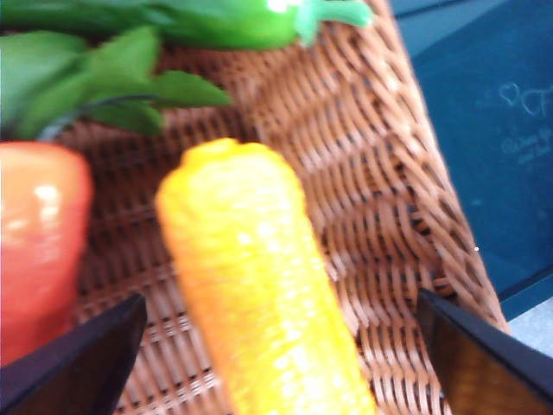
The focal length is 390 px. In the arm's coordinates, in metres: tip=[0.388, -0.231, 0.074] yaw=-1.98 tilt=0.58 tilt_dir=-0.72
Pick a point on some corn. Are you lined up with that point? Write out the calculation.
Corn: at (259, 285)
Going straight down, the gripper lands at: (286, 302)
Error right in the picture ≈ -0.010 m
Error up in the picture ≈ 0.005 m
Picture right, in the arm's axes = (cos(yaw), sin(yaw)) = (cos(-1.98), sin(-1.98)) = (-0.398, -0.917)
Picture up, in the arm's axes = (-sin(yaw), cos(yaw)) = (0.917, -0.398)
Move = error right · picture right + error up · picture up = -0.010 · (-0.398, -0.917) + 0.005 · (0.917, -0.398) = (0.009, 0.007) m
Goal = tip + move = (0.388, -0.231) + (0.009, 0.007) = (0.397, -0.224) m
Distance to move = √(0.009² + 0.007²) = 0.011 m
Lined up (within 0.02 m)? 0.011 < 0.02, so yes
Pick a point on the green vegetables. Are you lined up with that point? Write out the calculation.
Green vegetables: at (130, 96)
Going straight down, the gripper lands at: (286, 302)
Error right in the picture ≈ -0.051 m
Error up in the picture ≈ 0.066 m
Picture right, in the arm's axes = (cos(yaw), sin(yaw)) = (cos(-1.98), sin(-1.98)) = (-0.398, -0.917)
Picture up, in the arm's axes = (-sin(yaw), cos(yaw)) = (0.917, -0.398)
Move = error right · picture right + error up · picture up = -0.051 · (-0.398, -0.917) + 0.066 · (0.917, -0.398) = (0.081, 0.020) m
Goal = tip + move = (0.388, -0.231) + (0.081, 0.020) = (0.469, -0.211) m
Distance to move = √(0.081² + 0.020²) = 0.083 m
Lined up (within 0.02 m)? 0.083 ≥ 0.02, so no
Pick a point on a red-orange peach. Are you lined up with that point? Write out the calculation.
Red-orange peach: at (39, 242)
Going straight down, the gripper lands at: (286, 302)
Error right in the picture ≈ -0.071 m
Error up in the picture ≈ 0.018 m
Picture right, in the arm's axes = (cos(yaw), sin(yaw)) = (cos(-1.98), sin(-1.98)) = (-0.398, -0.917)
Picture up, in the arm's axes = (-sin(yaw), cos(yaw)) = (0.917, -0.398)
Move = error right · picture right + error up · picture up = -0.071 · (-0.398, -0.917) + 0.018 · (0.917, -0.398) = (0.045, 0.058) m
Goal = tip + move = (0.388, -0.231) + (0.045, 0.058) = (0.433, -0.173) m
Distance to move = √(0.045² + 0.058²) = 0.073 m
Lined up (within 0.02 m)? 0.073 ≥ 0.02, so no
